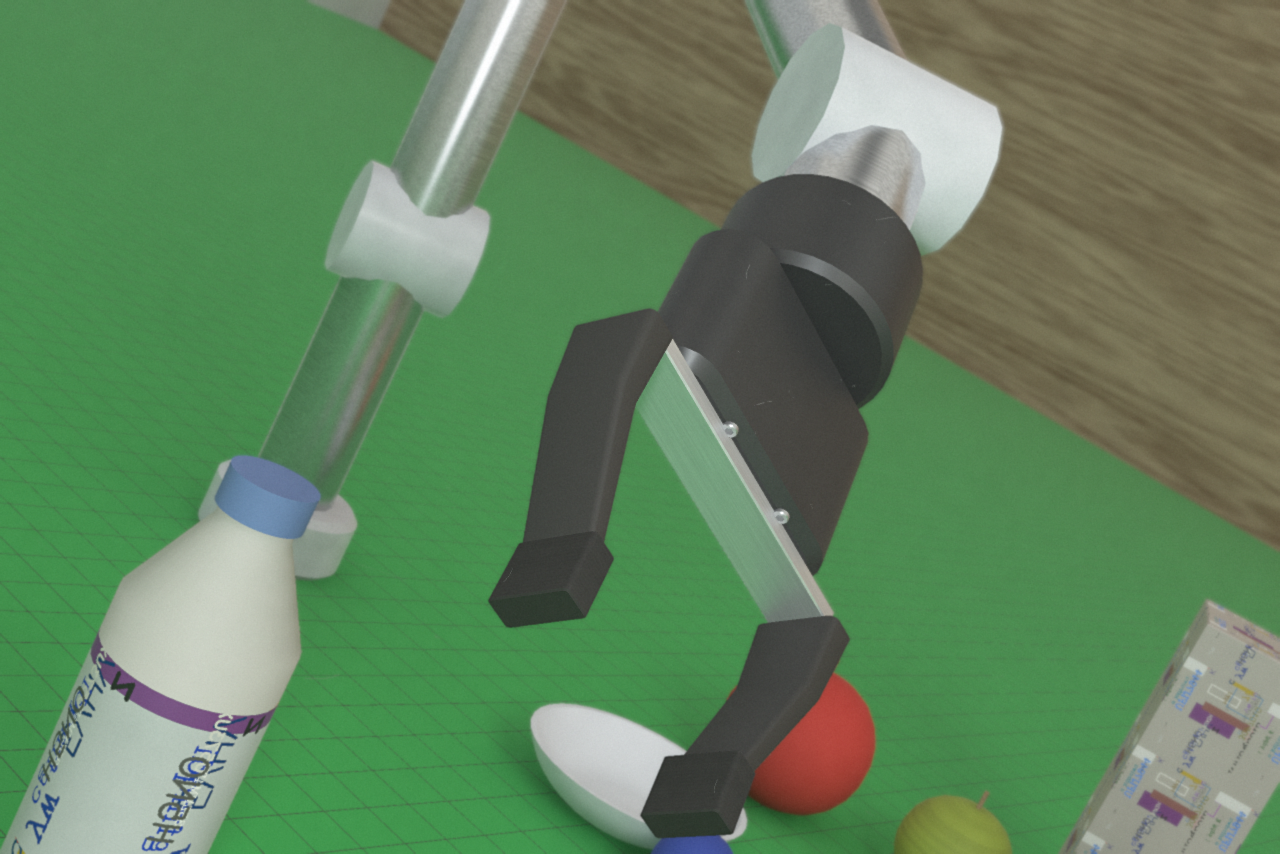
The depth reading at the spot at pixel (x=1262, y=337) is 328.1 centimetres.
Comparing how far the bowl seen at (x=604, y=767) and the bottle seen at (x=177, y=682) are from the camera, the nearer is the bottle.
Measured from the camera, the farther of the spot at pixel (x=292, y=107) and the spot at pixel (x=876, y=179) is the spot at pixel (x=292, y=107).
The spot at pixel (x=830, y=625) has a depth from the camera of 56.4 centimetres.
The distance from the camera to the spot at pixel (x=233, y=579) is 58.0 centimetres.
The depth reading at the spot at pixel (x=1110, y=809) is 94.5 centimetres.
